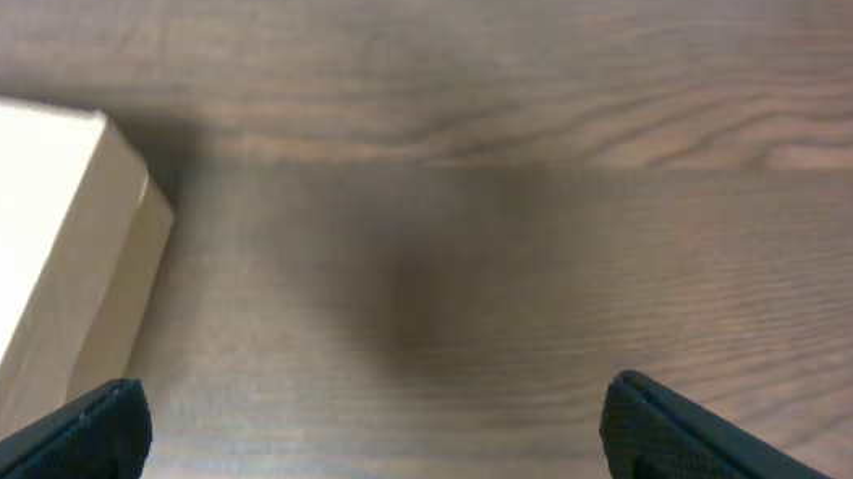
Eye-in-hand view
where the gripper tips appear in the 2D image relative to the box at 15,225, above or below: Below.
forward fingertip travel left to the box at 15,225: 9.6 cm.
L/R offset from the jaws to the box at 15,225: Left by 12.7 cm.
